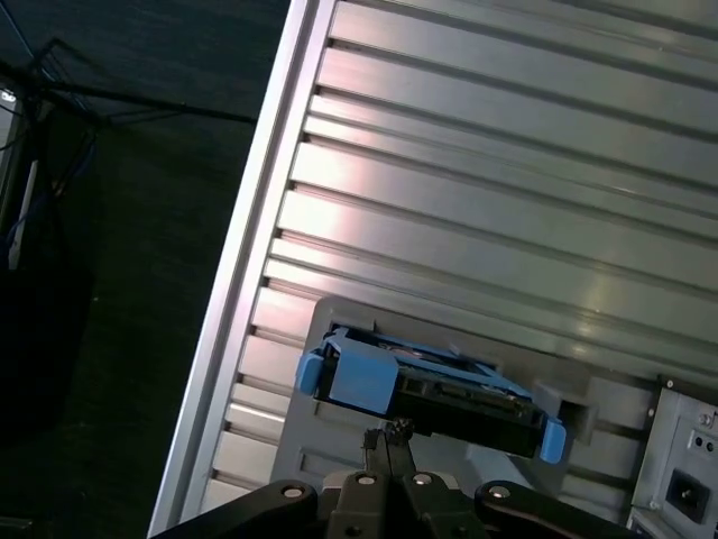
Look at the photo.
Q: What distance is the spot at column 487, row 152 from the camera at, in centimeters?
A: Depth: 34.9 cm.
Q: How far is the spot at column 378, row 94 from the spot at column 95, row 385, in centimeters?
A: About 119.5 cm, straight-line.
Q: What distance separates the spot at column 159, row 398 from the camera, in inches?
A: Around 46.6 in.
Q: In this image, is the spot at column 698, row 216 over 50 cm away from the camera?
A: no
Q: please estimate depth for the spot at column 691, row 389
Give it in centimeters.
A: About 31.2 cm from the camera.
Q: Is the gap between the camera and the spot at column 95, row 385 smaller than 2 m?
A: yes
